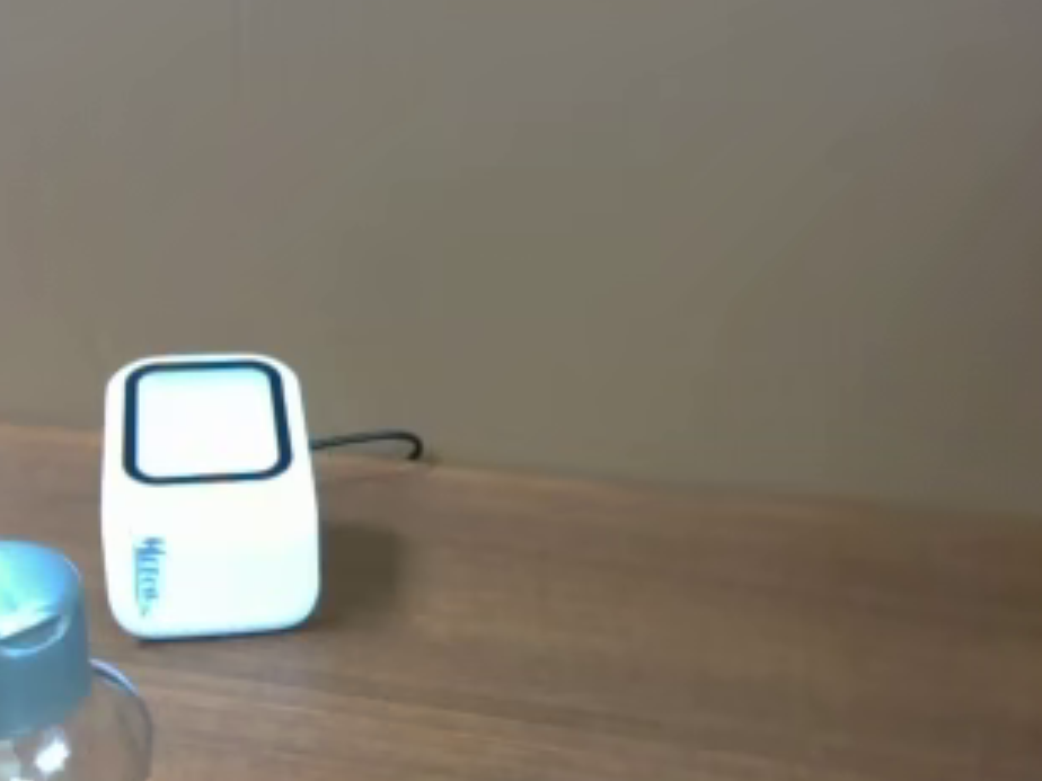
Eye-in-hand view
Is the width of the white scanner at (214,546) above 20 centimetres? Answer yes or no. No.
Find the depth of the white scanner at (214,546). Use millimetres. 454 millimetres.
